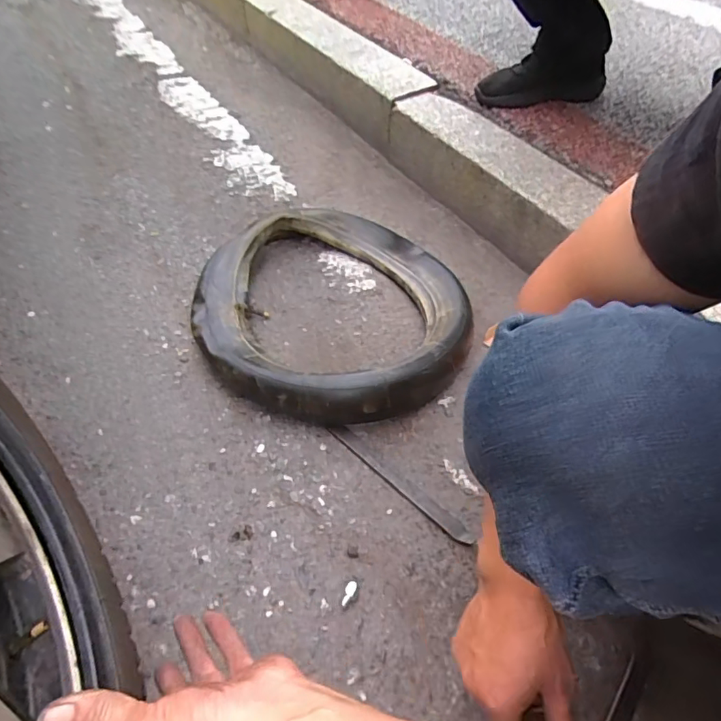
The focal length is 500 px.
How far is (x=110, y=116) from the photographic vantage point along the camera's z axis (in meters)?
1.19

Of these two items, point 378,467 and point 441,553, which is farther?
point 378,467

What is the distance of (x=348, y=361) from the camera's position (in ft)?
2.39

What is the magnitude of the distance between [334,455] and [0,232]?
75.3 centimetres

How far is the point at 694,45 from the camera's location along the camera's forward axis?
1149 mm

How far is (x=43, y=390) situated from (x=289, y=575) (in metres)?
0.42

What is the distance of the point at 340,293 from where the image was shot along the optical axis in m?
0.81

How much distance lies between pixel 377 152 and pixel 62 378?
2.571 feet

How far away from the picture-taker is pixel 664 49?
1.12 meters

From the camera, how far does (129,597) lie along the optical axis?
1.638ft

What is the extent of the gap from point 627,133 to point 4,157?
4.053 feet

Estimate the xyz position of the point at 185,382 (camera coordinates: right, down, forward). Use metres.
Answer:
(-0.239, 0.030, 0.679)

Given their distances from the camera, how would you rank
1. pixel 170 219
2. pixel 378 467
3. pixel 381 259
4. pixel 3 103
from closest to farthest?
pixel 378 467, pixel 381 259, pixel 170 219, pixel 3 103

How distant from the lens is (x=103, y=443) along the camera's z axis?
2.007 ft

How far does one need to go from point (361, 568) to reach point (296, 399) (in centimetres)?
20.4

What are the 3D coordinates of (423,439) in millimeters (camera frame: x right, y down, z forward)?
(81, 102, 639)

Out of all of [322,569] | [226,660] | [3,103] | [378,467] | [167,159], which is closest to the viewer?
[226,660]

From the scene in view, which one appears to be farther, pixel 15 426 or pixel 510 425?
pixel 15 426

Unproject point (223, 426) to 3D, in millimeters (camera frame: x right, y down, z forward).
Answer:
(-175, 85, 635)

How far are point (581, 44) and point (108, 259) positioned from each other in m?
0.90

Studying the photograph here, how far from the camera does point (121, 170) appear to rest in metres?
1.03

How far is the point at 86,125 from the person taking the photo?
1187mm

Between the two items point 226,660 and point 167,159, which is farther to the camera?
point 167,159
